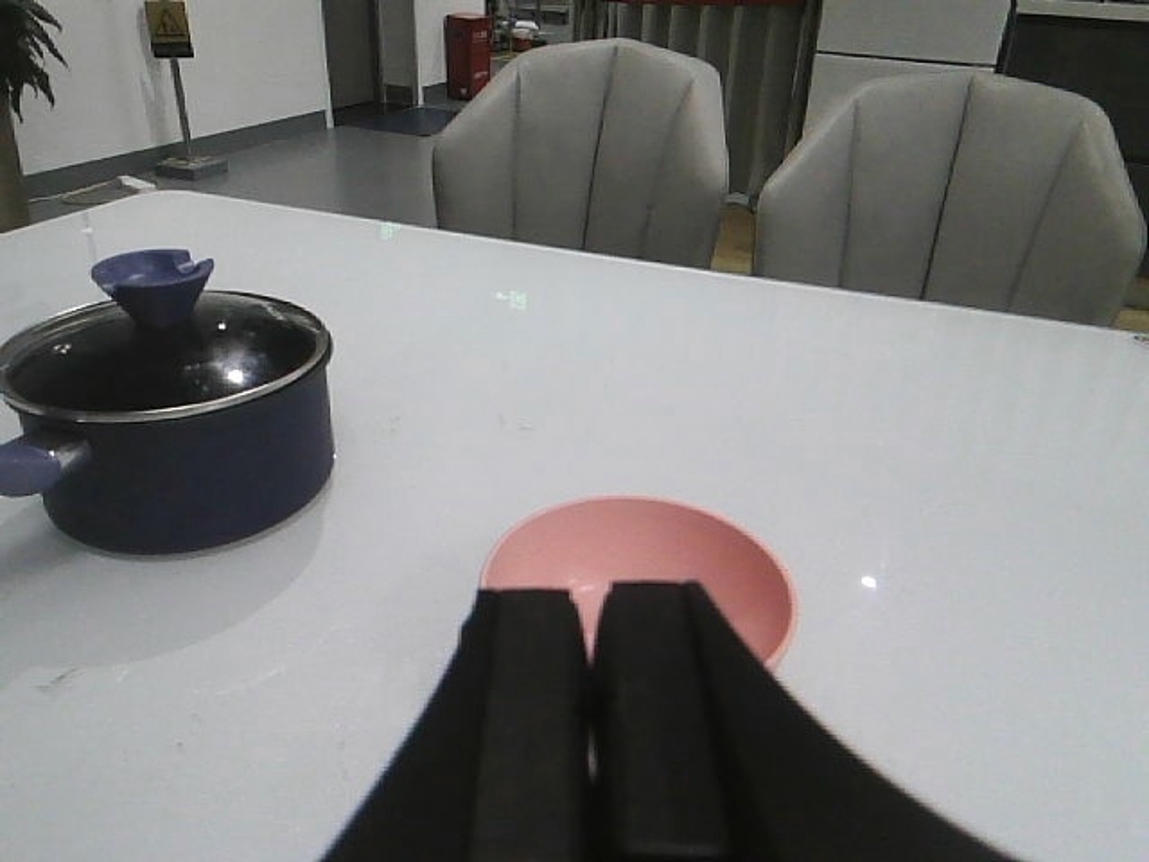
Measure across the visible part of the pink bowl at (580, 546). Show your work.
Actual size ~ 13.2 cm
Edges: (487, 560), (792, 591)
Apparent size = sqrt((792 - 487)**2 + (591 - 560)**2) = 307 px
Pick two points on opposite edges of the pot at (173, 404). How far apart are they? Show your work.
Actual size ~ 16.7 cm
Edges: (166, 250), (166, 552)
Apparent size = 552 - 250 = 302 px
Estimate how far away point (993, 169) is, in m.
1.206
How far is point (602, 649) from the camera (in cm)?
9.8
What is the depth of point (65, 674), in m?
0.398
